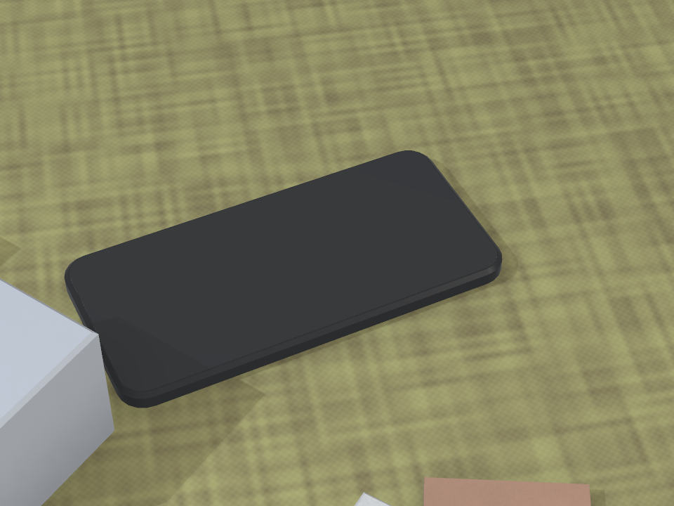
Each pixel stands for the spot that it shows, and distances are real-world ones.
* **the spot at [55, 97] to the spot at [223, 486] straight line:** 21.0cm
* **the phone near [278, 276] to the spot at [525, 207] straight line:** 10.4cm
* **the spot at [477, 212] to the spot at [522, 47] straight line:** 10.4cm
